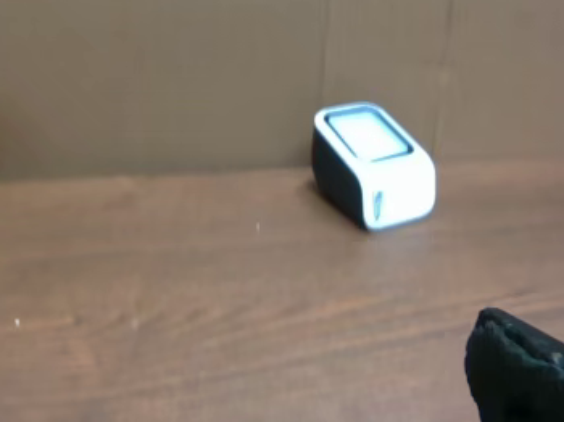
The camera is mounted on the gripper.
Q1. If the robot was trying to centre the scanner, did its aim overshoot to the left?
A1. yes

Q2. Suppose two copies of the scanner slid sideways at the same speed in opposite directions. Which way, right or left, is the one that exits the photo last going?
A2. left

